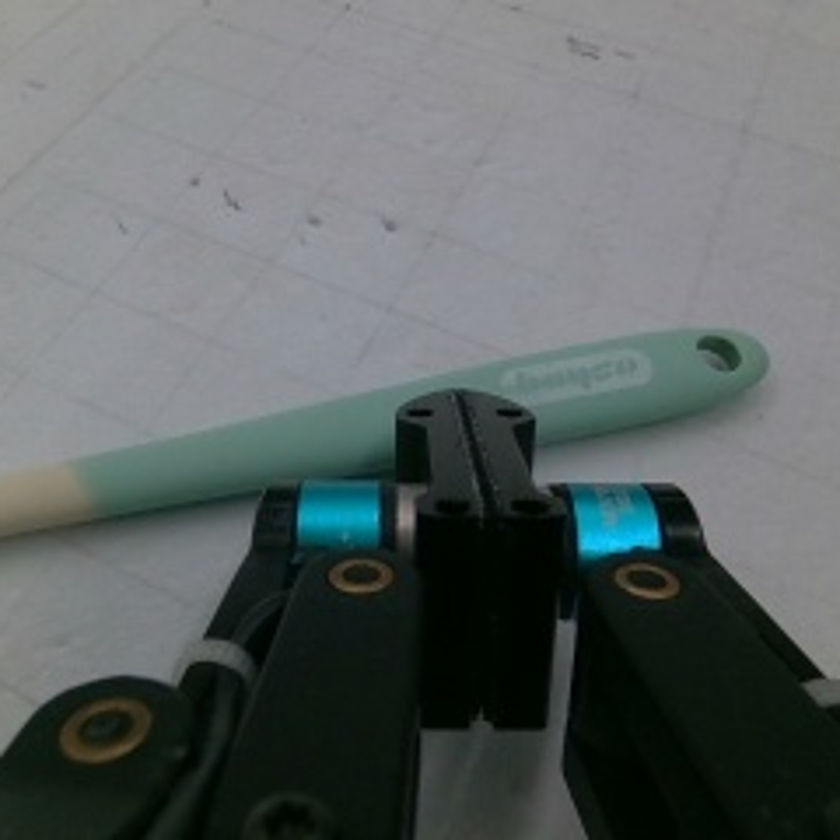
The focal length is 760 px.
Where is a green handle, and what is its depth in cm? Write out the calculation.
Position in the image: (635, 379)
Endpoints: (89, 489), (765, 354)
Apparent size = √((765 − 89)² + (489 − 354)²) = 689 px
Physical size ≈ 10.8 cm
Distance = focal length × physical size ÷ apparent size = 760 × 10.8 ÷ 689 = 11.9 cm
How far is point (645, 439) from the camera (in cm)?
12.2
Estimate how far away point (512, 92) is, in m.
0.167
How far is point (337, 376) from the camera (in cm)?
12.5
